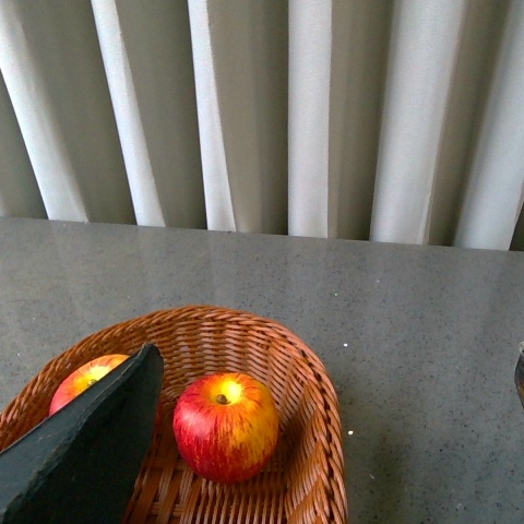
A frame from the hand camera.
Is the wicker basket located at (200, 338) positioned to the left or right of the gripper in this frame?
Options: right | left

left

left or right of the jaws: the red apple located at (88, 373)
Options: left | right

left

in the cam frame, jaws up or down toward the red apple located at (88, 373)
Options: down | up

down

How far ahead of the fingertips, in the direction they point, is the red apple located at (88, 373)?
Options: 0.09 m | 0.05 m | 0.17 m

0.17 m

Ignoring left-right and up-down, how far ahead of the fingers along the tool axis is the wicker basket located at (200, 338)?
Options: 0.17 m | 0.24 m | 0.12 m

0.24 m

